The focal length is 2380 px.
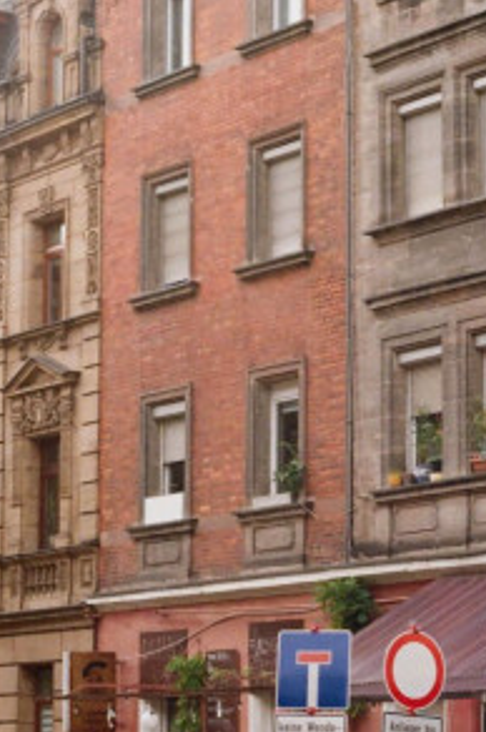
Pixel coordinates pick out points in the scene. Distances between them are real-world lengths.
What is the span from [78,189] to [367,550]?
9.92m

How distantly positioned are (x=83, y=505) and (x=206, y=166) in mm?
5771

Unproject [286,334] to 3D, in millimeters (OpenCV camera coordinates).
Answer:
(615, -439, 33361)

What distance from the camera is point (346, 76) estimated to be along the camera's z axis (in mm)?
32719

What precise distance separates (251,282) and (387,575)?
5.63 metres

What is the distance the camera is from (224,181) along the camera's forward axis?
35.0 meters

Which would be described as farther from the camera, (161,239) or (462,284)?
(161,239)

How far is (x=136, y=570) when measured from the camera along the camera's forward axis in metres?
35.7

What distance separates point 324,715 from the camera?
18397mm

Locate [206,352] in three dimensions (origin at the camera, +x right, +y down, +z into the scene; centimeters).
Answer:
(-53, -20, 3501)

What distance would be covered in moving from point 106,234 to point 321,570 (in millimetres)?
8289

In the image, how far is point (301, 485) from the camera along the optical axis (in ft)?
107

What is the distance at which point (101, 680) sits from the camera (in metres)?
34.2

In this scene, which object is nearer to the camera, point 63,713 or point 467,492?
point 467,492

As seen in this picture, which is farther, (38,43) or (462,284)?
(38,43)

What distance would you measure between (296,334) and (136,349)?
13.5 ft

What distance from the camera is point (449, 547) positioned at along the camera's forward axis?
97.3ft

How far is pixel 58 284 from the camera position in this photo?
39.3 metres

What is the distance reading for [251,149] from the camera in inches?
1358

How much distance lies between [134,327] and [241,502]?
4138mm

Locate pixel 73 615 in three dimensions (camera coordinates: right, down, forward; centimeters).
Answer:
(-263, 388, 3693)
